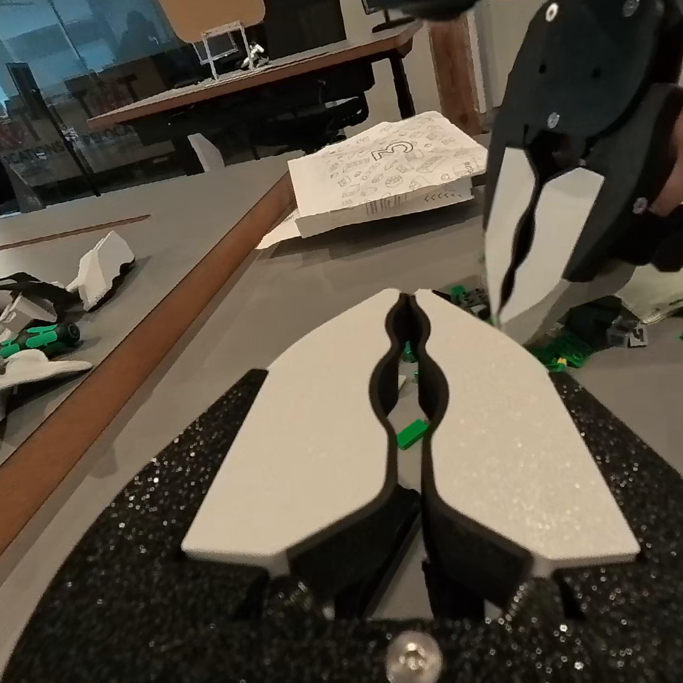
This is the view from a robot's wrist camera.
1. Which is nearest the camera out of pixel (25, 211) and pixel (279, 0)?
Pixel (279, 0)
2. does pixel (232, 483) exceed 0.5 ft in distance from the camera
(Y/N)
N
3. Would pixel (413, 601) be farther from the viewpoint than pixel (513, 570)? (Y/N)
Y
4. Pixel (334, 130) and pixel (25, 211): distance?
6 ft
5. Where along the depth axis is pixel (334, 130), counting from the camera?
7 ft
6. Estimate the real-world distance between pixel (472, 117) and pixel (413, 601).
8 ft
